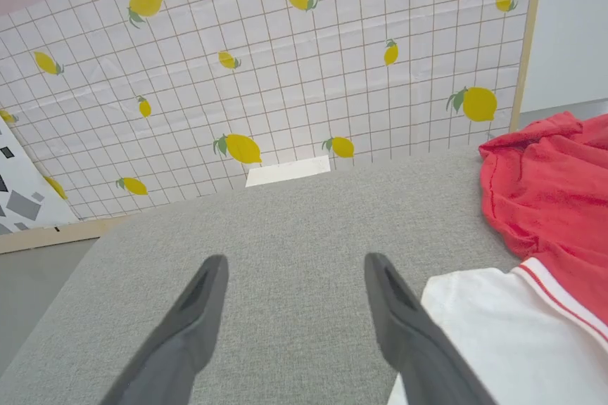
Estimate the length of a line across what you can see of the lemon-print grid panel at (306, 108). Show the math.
Actual size ≈ 126.8 cm
Endpoints: (2, 108), (514, 108)
Apparent size = 514 - 2 = 512 px
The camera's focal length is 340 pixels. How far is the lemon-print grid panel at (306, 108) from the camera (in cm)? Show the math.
Depth = focal length * actual size / apparent size = 340 * 126.8 / 512 = 84.2 cm
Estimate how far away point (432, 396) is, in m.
0.063
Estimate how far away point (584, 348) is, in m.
0.176
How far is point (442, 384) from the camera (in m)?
0.063
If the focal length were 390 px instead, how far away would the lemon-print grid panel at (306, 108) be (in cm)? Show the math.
Depth = focal length * actual size / apparent size = 390 * 126.8 / 512 = 96.6 cm
